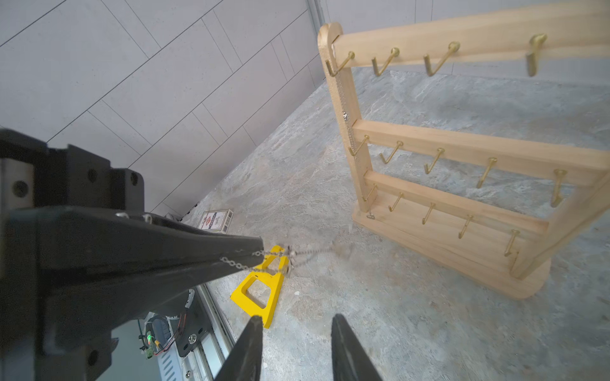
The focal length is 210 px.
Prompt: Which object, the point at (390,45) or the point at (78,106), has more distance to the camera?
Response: The point at (78,106)

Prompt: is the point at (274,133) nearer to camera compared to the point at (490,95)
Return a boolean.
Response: False

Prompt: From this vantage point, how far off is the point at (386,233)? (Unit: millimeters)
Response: Around 359 mm

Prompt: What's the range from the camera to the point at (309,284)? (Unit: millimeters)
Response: Around 382 mm

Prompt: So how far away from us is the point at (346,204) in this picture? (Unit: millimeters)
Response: Around 437 mm

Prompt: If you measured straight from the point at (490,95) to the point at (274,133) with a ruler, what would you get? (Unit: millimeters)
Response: Around 529 mm

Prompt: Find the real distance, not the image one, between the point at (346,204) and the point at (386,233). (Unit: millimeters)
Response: Around 102 mm

